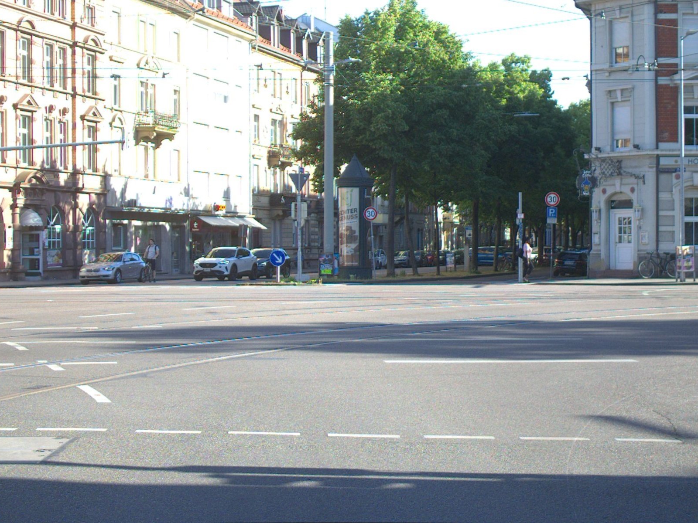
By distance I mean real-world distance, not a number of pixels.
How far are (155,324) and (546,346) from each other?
712 cm

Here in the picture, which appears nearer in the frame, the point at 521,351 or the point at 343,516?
the point at 343,516

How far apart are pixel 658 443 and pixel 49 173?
60.1 meters

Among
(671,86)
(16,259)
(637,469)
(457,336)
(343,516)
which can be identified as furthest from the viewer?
(16,259)

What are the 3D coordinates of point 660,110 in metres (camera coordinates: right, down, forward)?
(12.01, -5.79, 57.74)

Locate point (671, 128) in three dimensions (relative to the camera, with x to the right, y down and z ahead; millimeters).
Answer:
(12396, -5066, 57641)

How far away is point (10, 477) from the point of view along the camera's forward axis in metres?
8.76

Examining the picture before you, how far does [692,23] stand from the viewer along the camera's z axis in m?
57.6

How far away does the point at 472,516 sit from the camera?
799cm

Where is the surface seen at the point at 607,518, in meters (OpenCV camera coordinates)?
(1.40, 1.39, 8.12)

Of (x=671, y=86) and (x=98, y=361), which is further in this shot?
(x=671, y=86)

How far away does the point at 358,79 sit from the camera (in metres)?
68.0

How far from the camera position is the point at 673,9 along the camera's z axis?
57529mm

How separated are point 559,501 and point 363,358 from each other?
887cm

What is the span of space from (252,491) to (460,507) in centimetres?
120

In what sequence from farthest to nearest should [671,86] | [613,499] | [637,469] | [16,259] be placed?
[16,259], [671,86], [637,469], [613,499]

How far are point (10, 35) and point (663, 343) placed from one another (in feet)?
169

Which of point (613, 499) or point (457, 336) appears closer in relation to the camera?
point (613, 499)

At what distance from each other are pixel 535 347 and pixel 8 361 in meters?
6.76

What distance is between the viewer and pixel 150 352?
718 inches

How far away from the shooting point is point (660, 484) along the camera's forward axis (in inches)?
359

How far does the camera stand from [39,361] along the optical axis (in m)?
16.8

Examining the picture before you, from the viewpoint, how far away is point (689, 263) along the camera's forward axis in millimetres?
53128
